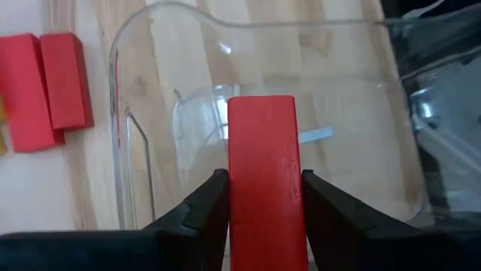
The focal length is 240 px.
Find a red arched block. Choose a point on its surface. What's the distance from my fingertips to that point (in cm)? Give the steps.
Where the fingertips would meet: pixel (265, 180), depth: about 11.0 cm
Red arched block: pixel (34, 135), depth: about 18.1 cm
Ahead = object depth - fingertip depth = 18.1 - 11.0 = 7.1 cm
Right of the fingertips: about -16.7 cm
Down from the fingertips: about -2.1 cm
Total distance = sqrt(ahead^2 + right^2 + down^2) = sqrt(7.1^2 + (-16.7)^2 + (-2.1)^2) = 18.3 cm
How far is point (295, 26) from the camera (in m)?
0.234
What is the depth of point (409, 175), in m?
0.238
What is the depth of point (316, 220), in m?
0.084
